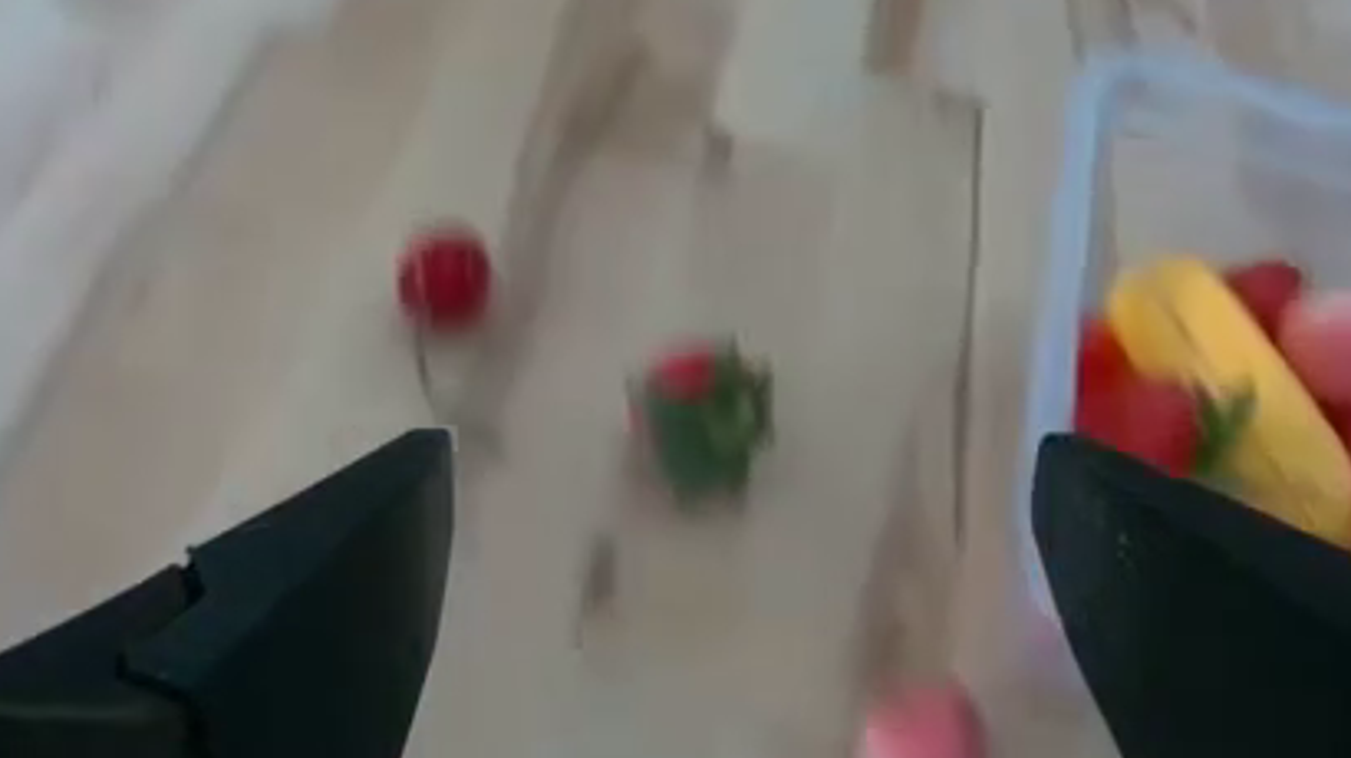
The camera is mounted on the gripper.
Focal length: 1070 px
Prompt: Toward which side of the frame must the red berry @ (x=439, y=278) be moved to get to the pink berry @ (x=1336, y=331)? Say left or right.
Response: right

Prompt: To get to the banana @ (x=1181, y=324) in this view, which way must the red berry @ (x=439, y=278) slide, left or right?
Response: right

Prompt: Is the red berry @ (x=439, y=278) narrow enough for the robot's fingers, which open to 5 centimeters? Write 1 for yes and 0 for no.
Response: 1

